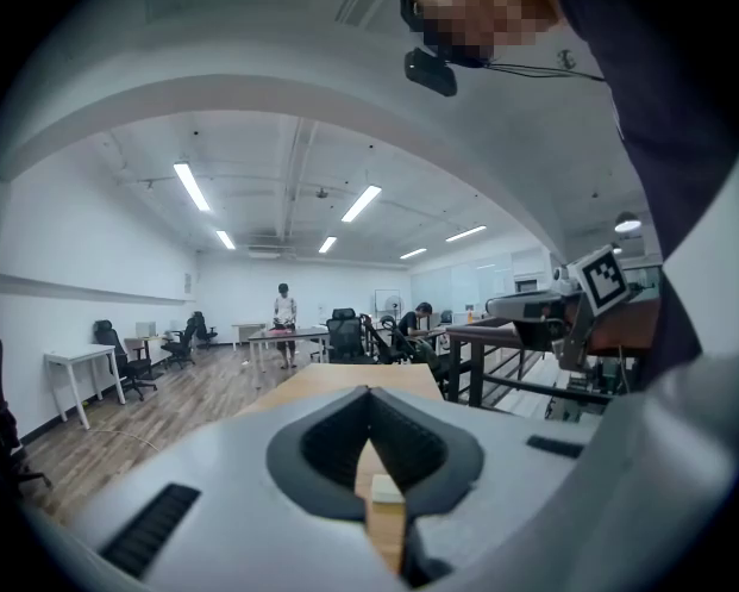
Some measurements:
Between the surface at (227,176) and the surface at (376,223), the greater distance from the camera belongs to the surface at (376,223).
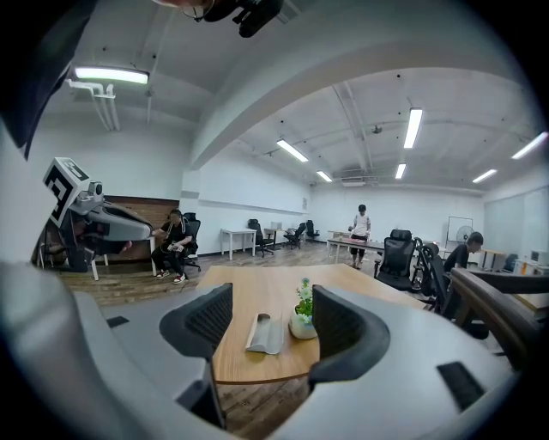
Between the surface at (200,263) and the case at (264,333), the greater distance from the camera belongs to the surface at (200,263).
